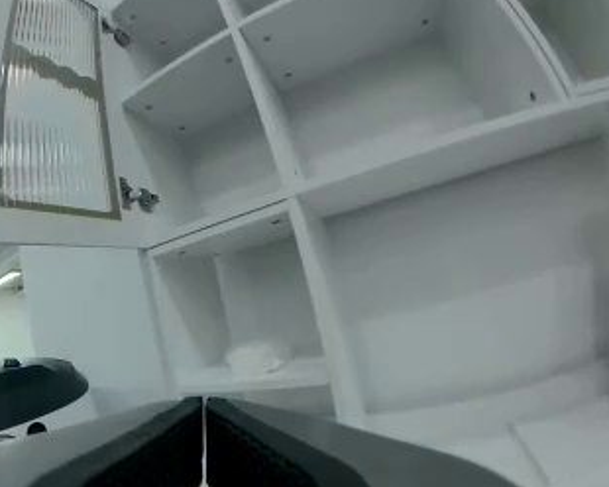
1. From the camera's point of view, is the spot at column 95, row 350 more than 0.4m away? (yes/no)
yes
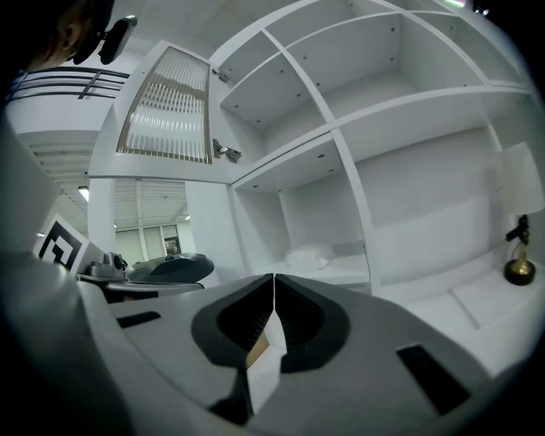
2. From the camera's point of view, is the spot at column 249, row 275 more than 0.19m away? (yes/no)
yes
